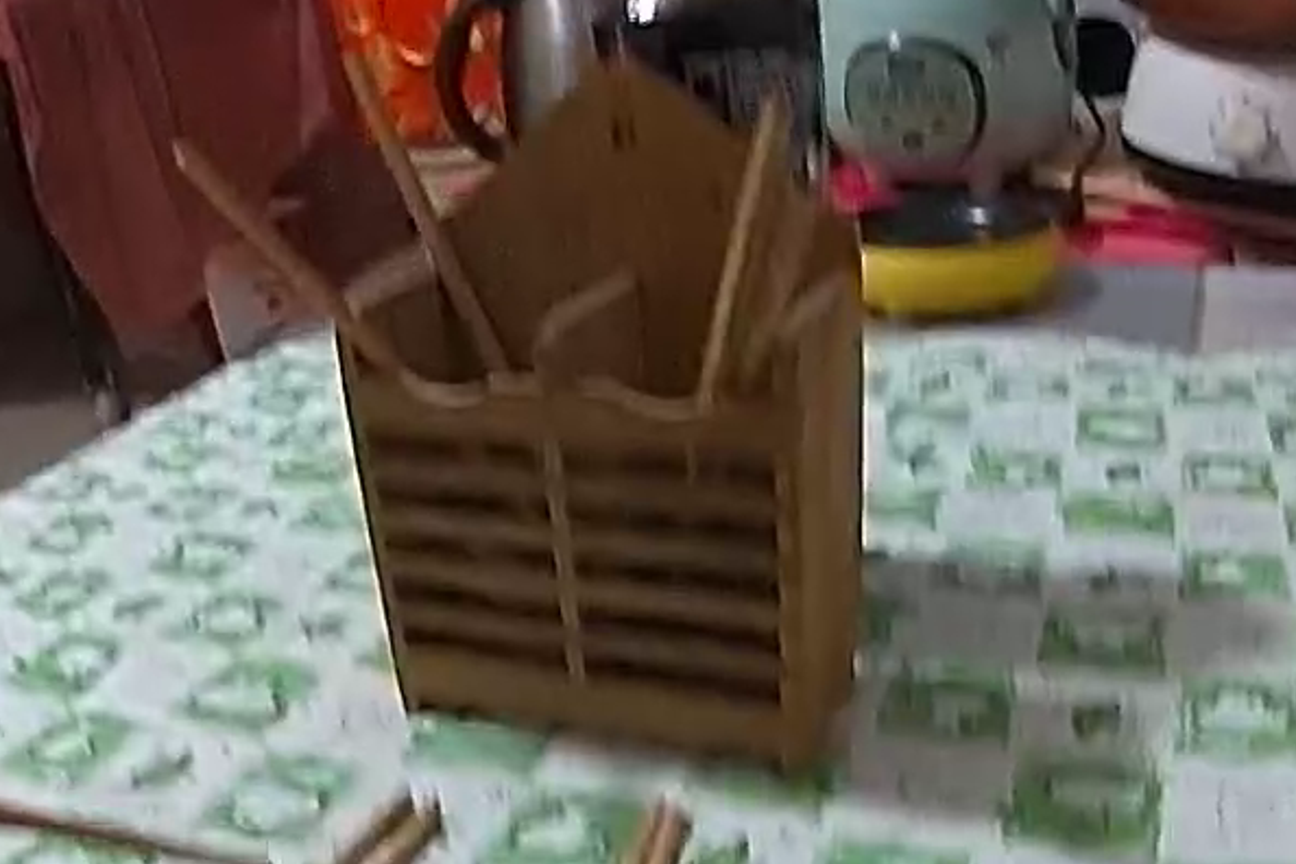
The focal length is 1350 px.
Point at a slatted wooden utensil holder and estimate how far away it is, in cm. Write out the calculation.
Position in the image: (620, 529)
Edge pixels: (600, 77), (600, 734)
Apparent span = 734 - 77 = 657 px
Physical span ≈ 20.3 cm
Distance from the camera = focal length × physical span / apparent span = 1350 × 20.3 / 657 = 41.7 cm
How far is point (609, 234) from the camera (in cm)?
40.8
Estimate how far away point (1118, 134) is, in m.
1.039
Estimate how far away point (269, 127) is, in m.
2.152
